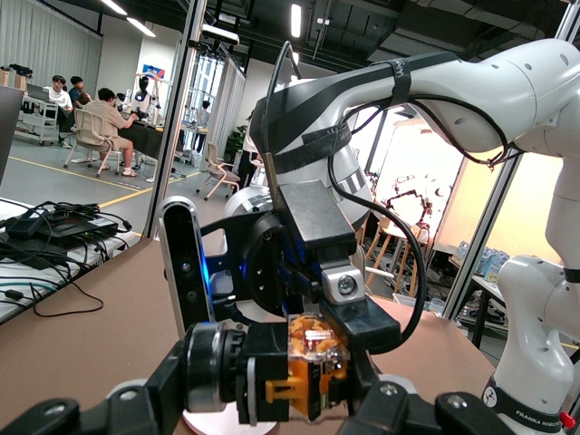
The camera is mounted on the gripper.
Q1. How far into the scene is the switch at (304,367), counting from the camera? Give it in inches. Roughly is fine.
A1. 5 inches

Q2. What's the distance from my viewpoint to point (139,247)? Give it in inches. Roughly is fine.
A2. 50 inches

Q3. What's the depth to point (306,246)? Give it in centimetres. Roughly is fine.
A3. 18 centimetres

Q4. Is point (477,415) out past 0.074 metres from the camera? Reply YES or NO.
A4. YES

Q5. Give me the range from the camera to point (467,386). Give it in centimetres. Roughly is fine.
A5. 97 centimetres

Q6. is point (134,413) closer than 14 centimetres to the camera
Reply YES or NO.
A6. YES

